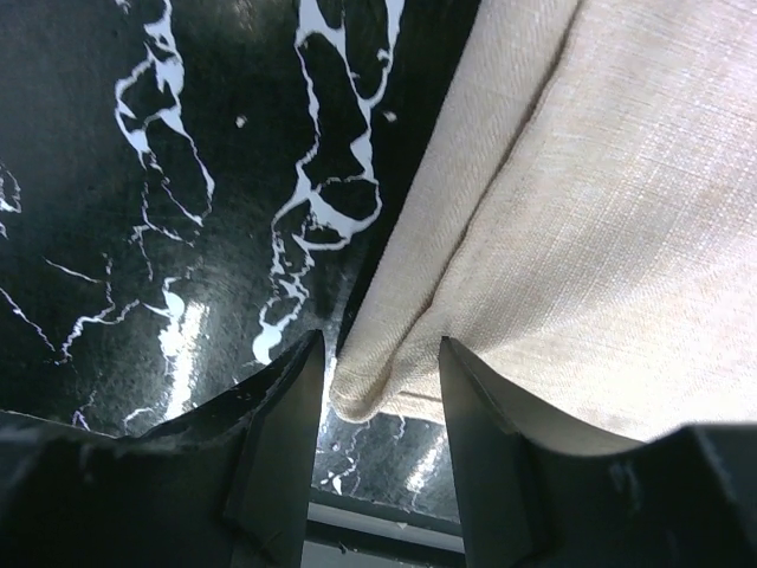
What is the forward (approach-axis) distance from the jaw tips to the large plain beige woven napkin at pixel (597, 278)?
0.4 inches.
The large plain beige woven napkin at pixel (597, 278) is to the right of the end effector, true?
Yes.
